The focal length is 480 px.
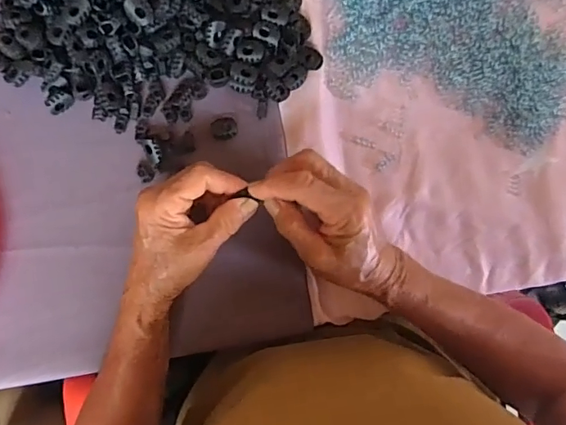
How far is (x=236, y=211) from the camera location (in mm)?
341

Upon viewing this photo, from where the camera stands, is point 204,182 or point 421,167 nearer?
point 204,182

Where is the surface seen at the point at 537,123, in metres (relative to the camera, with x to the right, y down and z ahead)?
(0.215, -0.075, 0.405)

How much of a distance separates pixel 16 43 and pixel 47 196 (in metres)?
0.118

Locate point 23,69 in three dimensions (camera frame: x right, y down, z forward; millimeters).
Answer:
(-204, -112, 377)

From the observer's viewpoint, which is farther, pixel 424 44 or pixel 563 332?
pixel 563 332

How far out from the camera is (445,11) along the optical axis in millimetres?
394

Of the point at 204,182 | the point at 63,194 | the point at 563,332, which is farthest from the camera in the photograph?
the point at 563,332

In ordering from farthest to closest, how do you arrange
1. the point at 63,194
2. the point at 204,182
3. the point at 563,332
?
the point at 563,332
the point at 63,194
the point at 204,182

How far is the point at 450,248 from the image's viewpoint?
0.418 metres

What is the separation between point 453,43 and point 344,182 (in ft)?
0.543

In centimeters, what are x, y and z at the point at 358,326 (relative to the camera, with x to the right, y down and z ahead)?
(6.7, 10.1, 42.8)

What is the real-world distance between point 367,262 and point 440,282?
0.252 feet

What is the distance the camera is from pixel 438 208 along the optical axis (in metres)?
0.415

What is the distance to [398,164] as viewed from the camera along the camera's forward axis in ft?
1.345

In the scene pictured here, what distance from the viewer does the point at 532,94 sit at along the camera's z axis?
1.310ft

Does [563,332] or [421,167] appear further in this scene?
[563,332]

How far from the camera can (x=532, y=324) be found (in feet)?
1.258

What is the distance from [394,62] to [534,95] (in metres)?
0.119

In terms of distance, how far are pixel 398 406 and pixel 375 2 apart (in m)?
0.300

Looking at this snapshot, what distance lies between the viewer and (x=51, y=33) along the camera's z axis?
14.05 inches

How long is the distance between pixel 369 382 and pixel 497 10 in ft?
1.034

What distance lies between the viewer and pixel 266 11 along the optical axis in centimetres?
37.9
